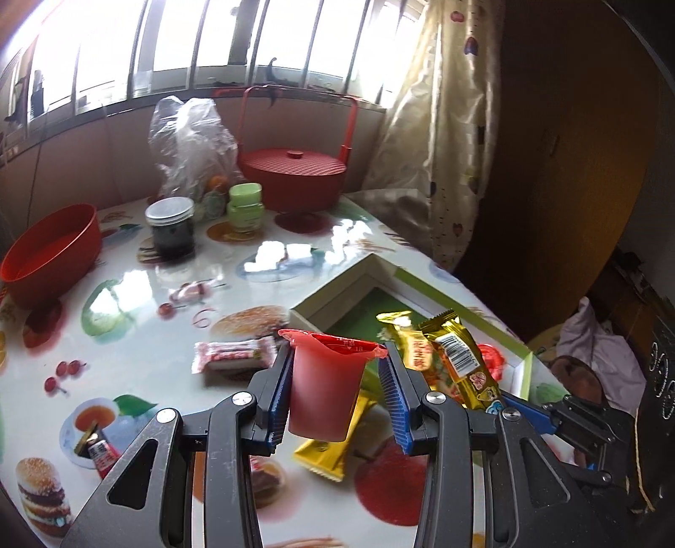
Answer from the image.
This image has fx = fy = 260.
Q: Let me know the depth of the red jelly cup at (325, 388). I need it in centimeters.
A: 9.3 cm.
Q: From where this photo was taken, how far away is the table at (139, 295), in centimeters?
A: 23.8 cm.
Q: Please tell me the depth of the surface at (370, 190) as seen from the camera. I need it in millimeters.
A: 723 mm.
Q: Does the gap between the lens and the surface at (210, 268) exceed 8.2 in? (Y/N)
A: Y.
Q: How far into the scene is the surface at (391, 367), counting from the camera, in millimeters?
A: 98 mm.
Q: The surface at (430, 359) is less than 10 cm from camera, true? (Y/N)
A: N.
